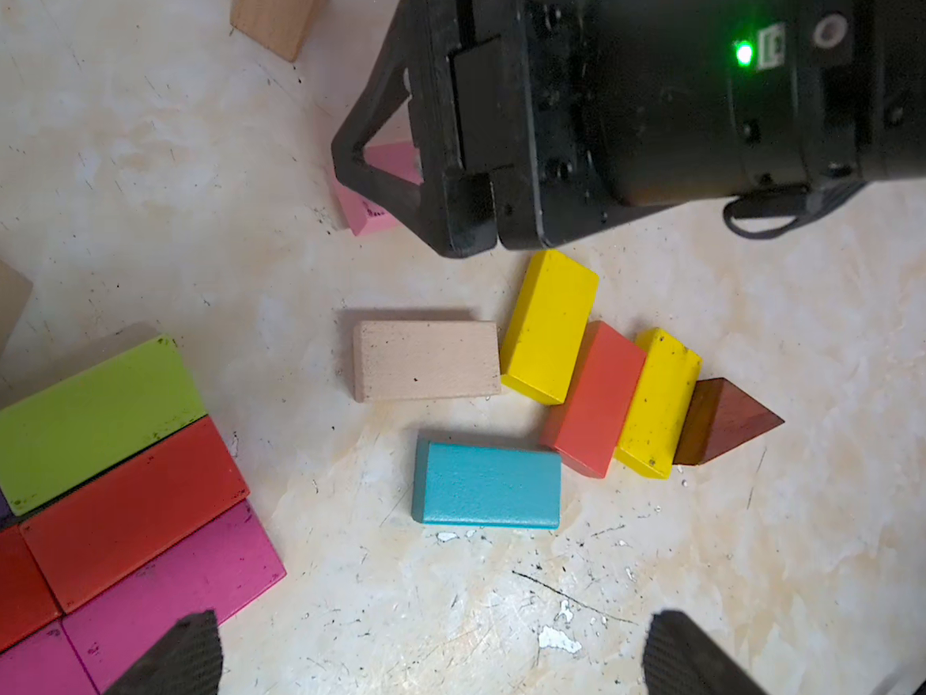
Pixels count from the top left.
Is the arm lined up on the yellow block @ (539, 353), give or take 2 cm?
No.
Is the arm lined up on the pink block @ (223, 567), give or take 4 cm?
No.
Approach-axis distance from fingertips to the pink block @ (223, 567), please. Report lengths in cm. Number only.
6
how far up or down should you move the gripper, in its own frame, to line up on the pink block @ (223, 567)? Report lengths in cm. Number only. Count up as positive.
-5
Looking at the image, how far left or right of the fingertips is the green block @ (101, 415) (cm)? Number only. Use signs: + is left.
10
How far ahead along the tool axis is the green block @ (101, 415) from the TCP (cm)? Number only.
8
